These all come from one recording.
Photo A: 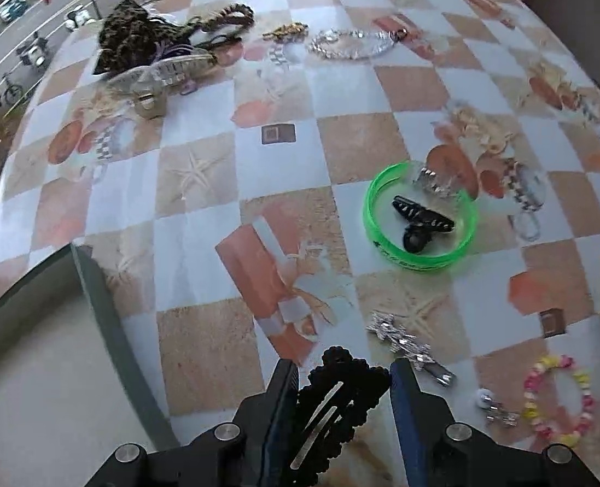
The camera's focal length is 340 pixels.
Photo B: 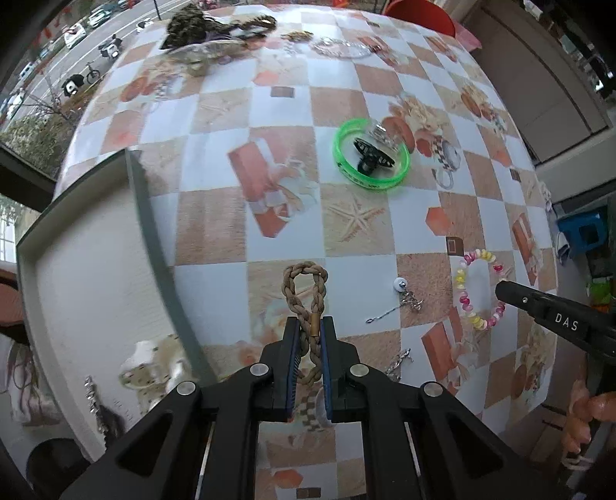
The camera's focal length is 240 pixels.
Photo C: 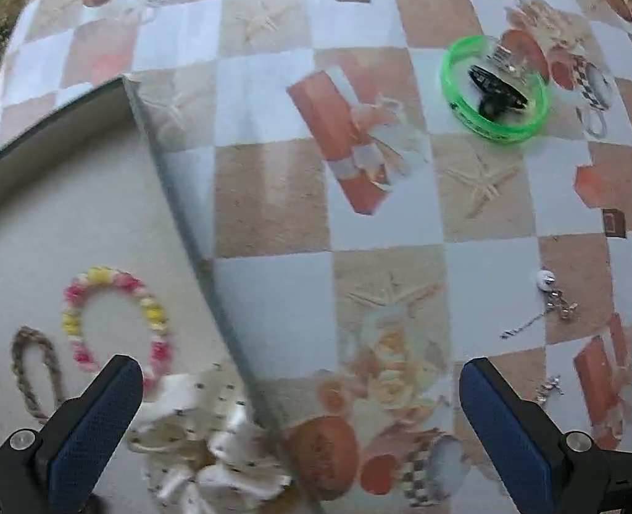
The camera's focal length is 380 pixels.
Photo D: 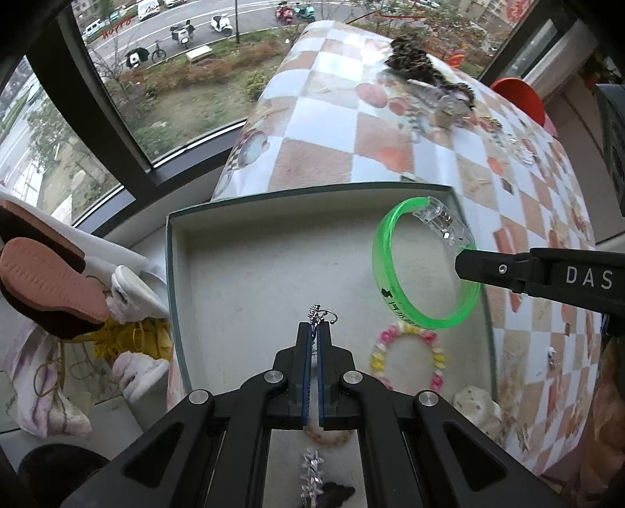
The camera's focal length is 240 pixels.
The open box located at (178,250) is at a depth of 13 cm.
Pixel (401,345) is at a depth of 16 cm.
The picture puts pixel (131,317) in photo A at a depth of 20 cm.
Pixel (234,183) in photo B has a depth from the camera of 19 cm.
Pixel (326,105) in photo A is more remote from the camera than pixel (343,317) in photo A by 7 cm.
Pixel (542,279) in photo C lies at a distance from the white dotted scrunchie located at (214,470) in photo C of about 20 cm.
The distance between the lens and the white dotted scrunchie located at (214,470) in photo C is 15 cm.
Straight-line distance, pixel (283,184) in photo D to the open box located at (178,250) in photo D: 9 cm.
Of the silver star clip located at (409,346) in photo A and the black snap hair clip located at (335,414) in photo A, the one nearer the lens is the black snap hair clip.
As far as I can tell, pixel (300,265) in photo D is 16 cm from the camera.
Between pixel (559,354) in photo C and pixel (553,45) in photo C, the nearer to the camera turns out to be pixel (559,354) in photo C.
